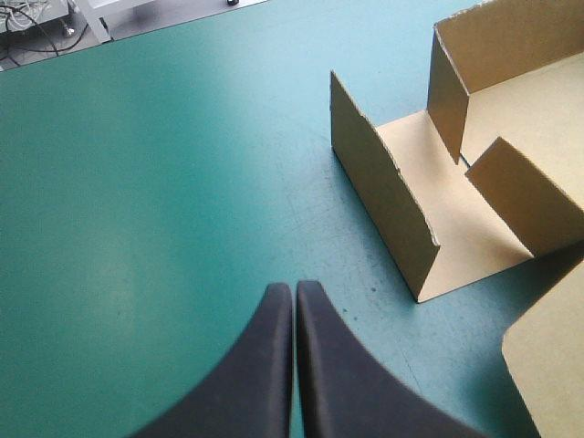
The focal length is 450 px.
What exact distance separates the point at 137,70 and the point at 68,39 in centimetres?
145.5

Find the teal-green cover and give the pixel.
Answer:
(164, 182)

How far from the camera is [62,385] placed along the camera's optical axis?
361 mm

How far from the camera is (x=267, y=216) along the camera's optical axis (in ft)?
1.376

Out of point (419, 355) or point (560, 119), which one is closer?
point (419, 355)

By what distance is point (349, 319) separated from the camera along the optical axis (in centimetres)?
36.0

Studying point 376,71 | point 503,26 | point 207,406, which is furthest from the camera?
point 376,71

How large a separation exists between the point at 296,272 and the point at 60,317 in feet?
0.677

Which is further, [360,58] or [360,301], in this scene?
[360,58]

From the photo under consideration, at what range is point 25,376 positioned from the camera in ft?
1.210

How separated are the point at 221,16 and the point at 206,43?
0.166 ft

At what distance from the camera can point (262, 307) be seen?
100 mm

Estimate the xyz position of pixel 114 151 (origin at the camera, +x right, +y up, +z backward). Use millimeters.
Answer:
(-186, 49, -487)

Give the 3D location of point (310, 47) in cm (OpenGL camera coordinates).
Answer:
(2.6, 17.6, -53.4)

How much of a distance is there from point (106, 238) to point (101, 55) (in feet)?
0.884

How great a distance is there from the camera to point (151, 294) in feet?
1.289

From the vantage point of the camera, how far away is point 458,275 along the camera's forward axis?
366mm

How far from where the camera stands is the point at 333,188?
427 mm

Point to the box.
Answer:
[429,211]
